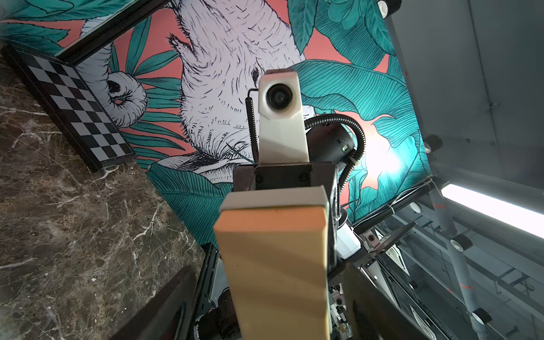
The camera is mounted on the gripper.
<question>Could you figure out which of pixel <118, 214> and pixel <448, 180> is farther away?</question>
<answer>Pixel <448, 180> is deeper.</answer>
<question>Does pixel <239, 290> or pixel <243, 31> sit farther from the camera?</question>
<answer>Pixel <243, 31> is the farther one.</answer>
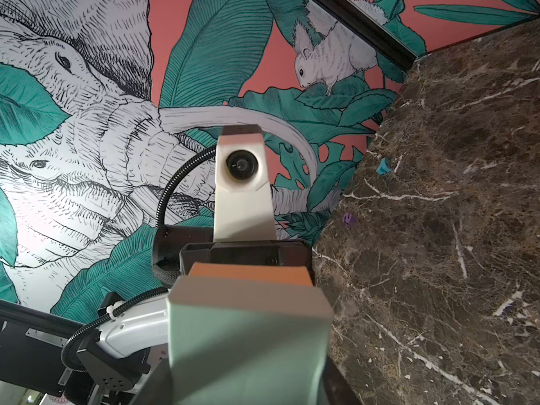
<question>Does pixel <284, 387> or pixel <374, 145> sit farther from the camera?</question>
<answer>Pixel <374, 145> is the farther one.</answer>
